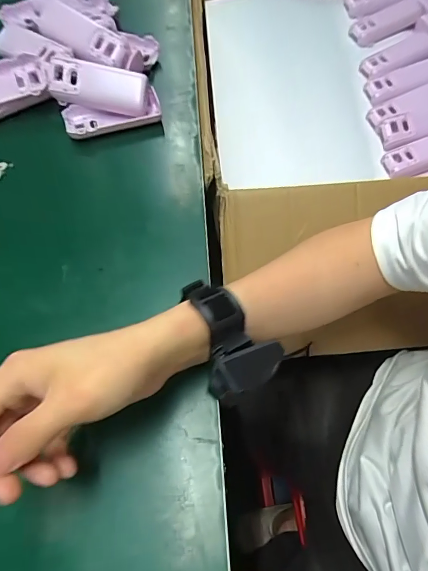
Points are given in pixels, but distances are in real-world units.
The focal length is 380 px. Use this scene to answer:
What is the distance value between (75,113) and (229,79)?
0.389 m

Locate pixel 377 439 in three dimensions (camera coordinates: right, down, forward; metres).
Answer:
(0.170, 0.160, 0.362)

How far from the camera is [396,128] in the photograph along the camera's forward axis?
51.7cm

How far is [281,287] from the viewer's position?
31.7 cm

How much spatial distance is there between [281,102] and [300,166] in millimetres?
178

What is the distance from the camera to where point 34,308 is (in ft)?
1.895

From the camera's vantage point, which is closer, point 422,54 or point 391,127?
point 391,127

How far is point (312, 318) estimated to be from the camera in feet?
1.114

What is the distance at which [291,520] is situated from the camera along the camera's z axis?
0.593 meters

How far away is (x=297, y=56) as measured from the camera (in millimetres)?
768

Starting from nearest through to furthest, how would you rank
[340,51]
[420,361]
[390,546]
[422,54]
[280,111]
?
1. [390,546]
2. [420,361]
3. [422,54]
4. [340,51]
5. [280,111]

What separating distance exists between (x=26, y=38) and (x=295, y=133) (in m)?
0.568

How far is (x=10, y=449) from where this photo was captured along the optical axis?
0.730ft

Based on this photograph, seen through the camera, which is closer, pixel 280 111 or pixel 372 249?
pixel 372 249

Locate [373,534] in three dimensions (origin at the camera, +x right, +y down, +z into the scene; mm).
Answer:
(154, 241, 321)

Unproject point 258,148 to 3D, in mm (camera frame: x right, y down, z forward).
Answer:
(107, -301, 940)

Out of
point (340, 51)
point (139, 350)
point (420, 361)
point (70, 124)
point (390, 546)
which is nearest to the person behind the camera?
point (139, 350)

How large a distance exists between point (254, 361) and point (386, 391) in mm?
214

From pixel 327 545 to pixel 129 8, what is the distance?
4.390 ft

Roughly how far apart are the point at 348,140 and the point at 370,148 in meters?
0.067

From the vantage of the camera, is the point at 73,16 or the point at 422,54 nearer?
the point at 73,16

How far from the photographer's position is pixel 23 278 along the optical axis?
55.3cm

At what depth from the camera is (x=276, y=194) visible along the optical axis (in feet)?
1.455
